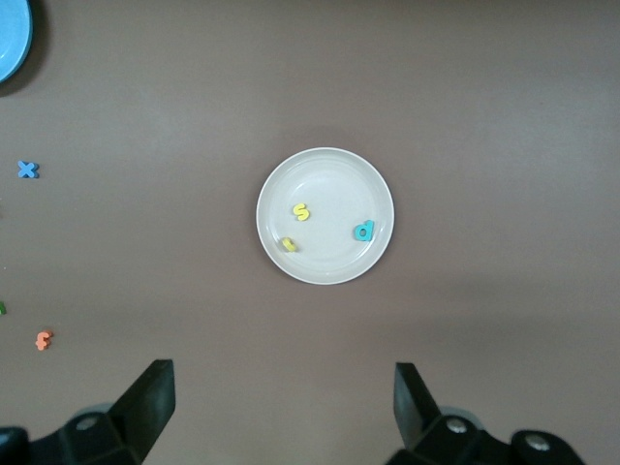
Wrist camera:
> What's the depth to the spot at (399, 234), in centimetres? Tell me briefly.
Looks like 56.5 centimeters.
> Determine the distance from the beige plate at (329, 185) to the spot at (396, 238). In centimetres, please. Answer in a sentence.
It comes to 12.9 centimeters.
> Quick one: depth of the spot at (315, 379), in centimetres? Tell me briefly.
Depth: 59.5 centimeters.
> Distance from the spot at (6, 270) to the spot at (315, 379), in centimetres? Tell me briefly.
Around 51.6 centimeters, point to point.
